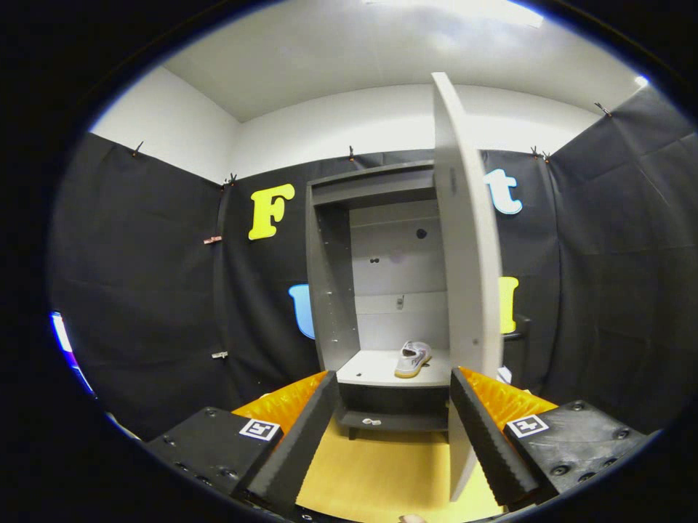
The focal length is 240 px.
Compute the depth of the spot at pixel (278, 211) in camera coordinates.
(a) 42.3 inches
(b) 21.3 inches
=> (a)
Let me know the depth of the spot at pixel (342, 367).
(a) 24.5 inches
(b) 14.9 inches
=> (a)
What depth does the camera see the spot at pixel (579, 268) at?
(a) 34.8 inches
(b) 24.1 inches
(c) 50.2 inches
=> (b)
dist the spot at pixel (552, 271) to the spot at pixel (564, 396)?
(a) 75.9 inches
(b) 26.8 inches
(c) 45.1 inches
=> (b)
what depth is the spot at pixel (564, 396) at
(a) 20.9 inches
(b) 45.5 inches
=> (a)
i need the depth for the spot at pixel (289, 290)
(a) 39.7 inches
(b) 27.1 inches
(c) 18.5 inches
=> (a)
